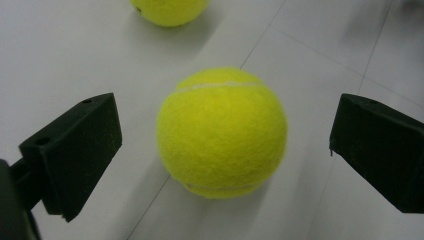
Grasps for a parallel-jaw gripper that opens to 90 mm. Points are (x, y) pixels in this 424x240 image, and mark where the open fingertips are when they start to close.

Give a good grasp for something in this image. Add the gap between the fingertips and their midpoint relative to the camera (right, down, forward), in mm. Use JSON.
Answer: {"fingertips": [[148, 104], [292, 175]], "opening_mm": 83, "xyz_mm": [4, 10, 112]}

